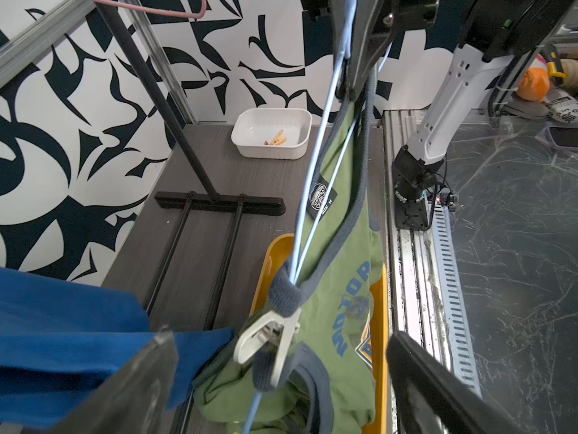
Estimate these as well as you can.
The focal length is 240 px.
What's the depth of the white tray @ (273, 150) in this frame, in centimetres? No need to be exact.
About 72 centimetres.
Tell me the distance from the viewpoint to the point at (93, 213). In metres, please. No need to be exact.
Looks like 0.59 metres.
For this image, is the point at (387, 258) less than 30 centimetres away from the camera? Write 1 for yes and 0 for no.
0
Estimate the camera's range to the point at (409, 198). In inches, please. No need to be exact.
I'd estimate 24 inches.
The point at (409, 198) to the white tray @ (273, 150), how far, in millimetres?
approx 391 millimetres
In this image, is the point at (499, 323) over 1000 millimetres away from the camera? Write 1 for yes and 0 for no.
0
